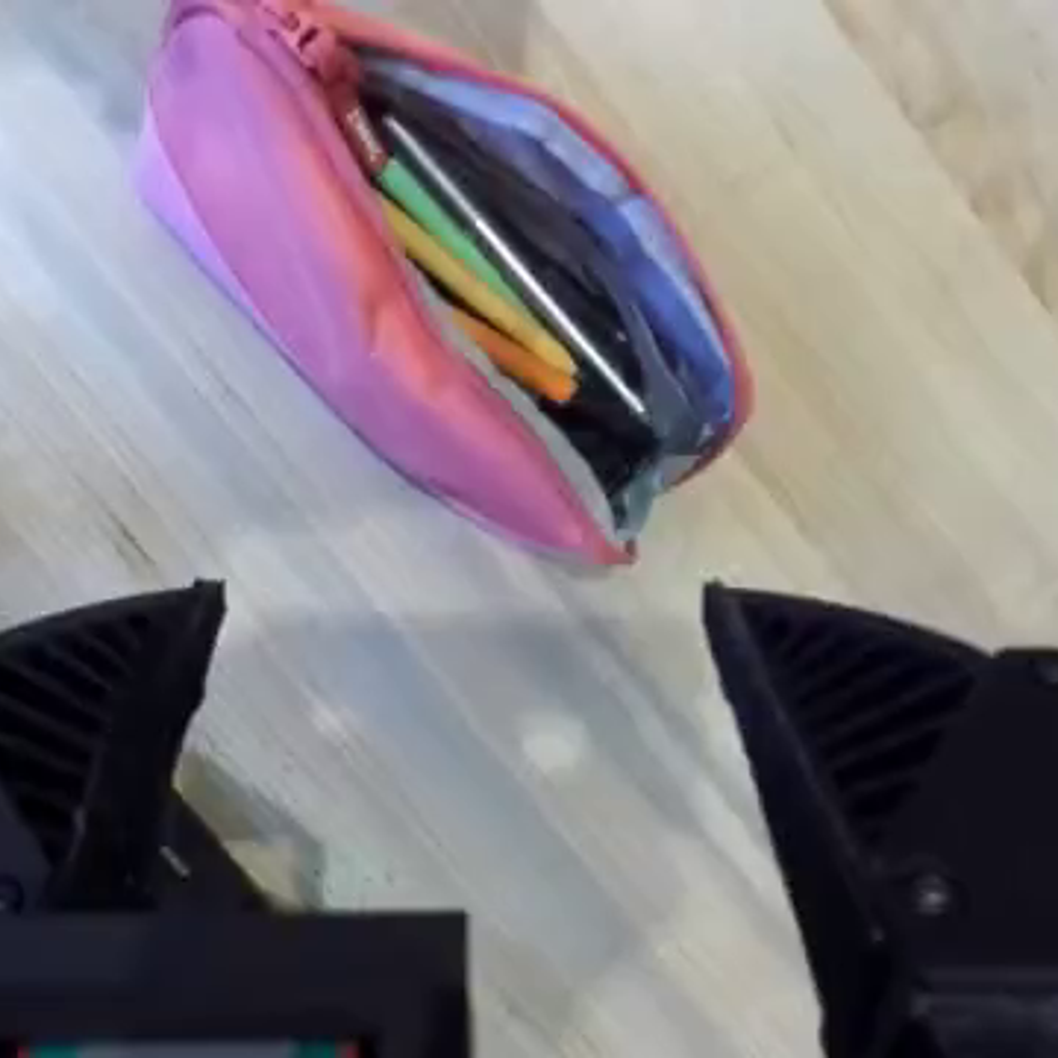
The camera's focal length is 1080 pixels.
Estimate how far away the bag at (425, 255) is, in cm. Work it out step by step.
Real size ≈ 12.2 cm
Edge pixels: (303, 378), (571, 110)
Size in pixels = √((571 - 303)² + (378 - 110)²) = 379 px
Distance from the camera = focal length × real size / size in pixels = 1080 × 12.2 / 379 = 34.8 cm
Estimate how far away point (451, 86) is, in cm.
31.3
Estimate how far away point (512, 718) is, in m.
0.406
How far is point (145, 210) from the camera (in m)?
0.390
